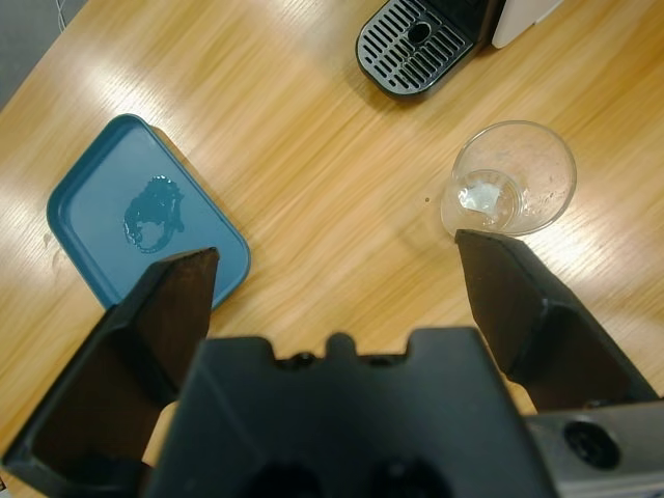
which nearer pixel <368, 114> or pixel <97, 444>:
Pixel <97, 444>
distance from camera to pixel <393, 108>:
0.288 meters
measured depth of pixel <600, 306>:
0.252 meters
